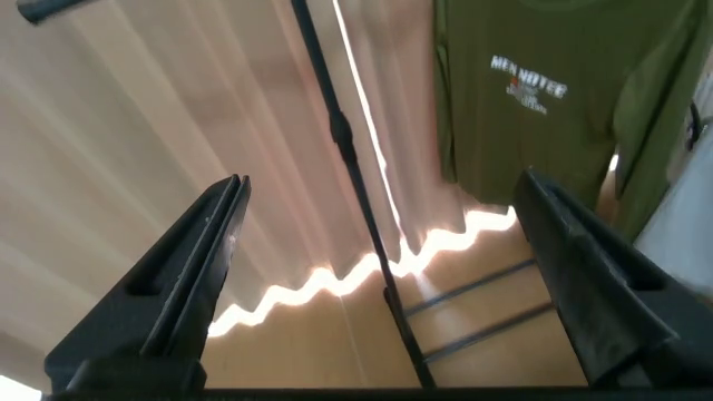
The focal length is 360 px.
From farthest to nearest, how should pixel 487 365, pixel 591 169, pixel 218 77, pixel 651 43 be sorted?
pixel 487 365, pixel 218 77, pixel 591 169, pixel 651 43

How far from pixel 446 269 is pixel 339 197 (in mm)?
472

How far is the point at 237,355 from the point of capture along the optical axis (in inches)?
47.06

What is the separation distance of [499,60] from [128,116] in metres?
0.696

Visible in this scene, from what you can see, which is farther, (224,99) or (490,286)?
(490,286)

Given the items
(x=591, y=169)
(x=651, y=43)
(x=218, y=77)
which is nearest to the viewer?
(x=651, y=43)

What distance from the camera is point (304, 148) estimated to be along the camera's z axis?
0.873 m

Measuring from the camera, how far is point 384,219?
1.085 m

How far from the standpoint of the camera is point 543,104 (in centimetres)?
54.2

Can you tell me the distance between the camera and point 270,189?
0.931 m

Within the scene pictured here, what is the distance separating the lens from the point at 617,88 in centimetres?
44.7

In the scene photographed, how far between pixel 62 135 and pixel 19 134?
69 mm

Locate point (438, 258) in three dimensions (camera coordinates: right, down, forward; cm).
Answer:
(28.8, 20.2, 124.5)

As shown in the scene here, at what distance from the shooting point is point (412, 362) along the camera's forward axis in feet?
3.419

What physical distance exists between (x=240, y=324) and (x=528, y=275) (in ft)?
3.202

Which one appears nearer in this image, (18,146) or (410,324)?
(18,146)

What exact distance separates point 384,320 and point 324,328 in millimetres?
200

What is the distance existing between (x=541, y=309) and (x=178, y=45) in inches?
45.01

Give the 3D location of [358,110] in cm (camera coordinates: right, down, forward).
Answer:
(0.8, -20.4, 82.6)

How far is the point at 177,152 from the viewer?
0.796 metres

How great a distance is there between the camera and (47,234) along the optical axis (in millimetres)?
851

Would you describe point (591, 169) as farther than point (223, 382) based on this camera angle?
No

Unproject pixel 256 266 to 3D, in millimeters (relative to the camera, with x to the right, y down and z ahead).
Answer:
(-299, 203, 1105)
